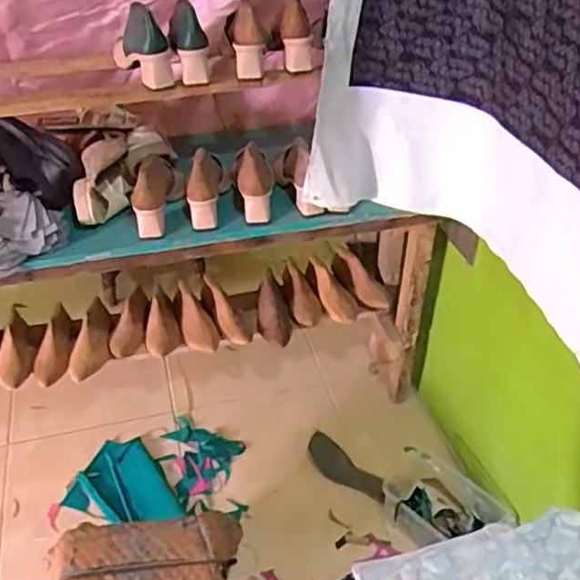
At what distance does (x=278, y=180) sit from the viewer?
1.37 m

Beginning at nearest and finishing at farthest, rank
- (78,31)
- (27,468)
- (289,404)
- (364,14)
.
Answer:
1. (364,14)
2. (78,31)
3. (27,468)
4. (289,404)

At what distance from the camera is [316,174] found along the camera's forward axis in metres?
1.25

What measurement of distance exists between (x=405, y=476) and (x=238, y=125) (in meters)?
0.93

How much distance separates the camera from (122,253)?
124.1 centimetres

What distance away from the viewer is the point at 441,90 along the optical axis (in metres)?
1.26

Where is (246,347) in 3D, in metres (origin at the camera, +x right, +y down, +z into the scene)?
(-0.122, 0.163, 1.905)

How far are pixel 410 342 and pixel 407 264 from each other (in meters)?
0.22

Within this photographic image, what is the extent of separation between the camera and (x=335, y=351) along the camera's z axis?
1915mm

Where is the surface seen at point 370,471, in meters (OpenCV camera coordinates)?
(0.184, 0.414, 1.554)

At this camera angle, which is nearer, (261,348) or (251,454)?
(251,454)

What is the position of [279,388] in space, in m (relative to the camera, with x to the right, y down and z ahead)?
(-0.027, 0.266, 1.819)

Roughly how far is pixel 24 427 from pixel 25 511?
24.1 centimetres

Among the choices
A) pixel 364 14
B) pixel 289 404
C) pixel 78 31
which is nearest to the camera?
pixel 364 14

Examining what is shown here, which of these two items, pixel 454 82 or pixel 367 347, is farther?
pixel 367 347

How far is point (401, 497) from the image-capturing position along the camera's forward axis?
1490mm

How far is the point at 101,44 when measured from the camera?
145.9 cm

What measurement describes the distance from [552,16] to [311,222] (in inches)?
21.42

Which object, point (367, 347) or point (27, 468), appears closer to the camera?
point (27, 468)

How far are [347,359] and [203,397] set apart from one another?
41.1cm

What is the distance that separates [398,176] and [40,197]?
70.8 centimetres

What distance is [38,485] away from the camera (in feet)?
5.19

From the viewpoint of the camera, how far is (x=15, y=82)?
4.630ft
